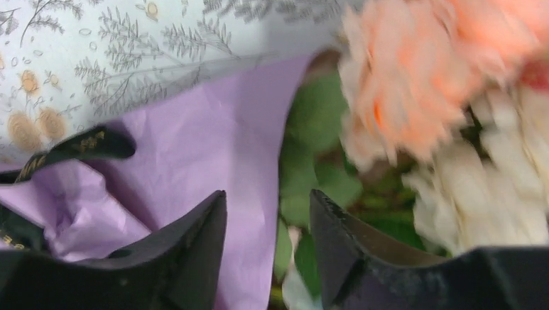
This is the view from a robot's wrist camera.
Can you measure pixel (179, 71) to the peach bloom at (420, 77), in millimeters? Approx. 161 millimeters
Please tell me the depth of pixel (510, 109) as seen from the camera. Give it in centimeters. Approx. 13.3 centimeters
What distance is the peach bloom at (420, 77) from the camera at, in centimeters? Approx. 11.8 centimeters
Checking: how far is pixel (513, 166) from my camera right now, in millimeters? Approx. 130 millimeters
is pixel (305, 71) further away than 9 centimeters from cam Yes
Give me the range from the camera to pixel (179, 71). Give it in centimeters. Approx. 21.7 centimeters
